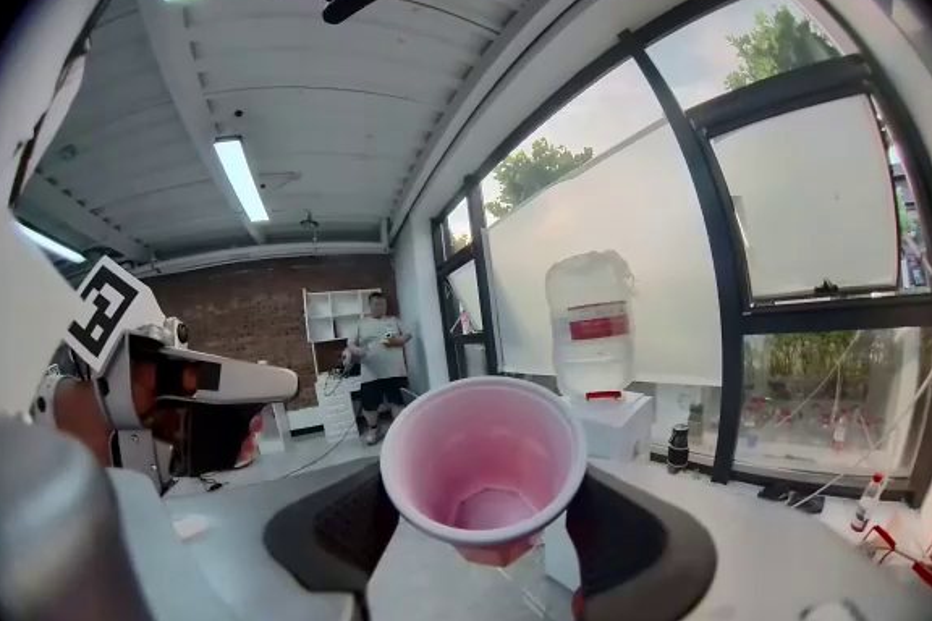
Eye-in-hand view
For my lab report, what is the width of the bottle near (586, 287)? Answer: 9.4 in
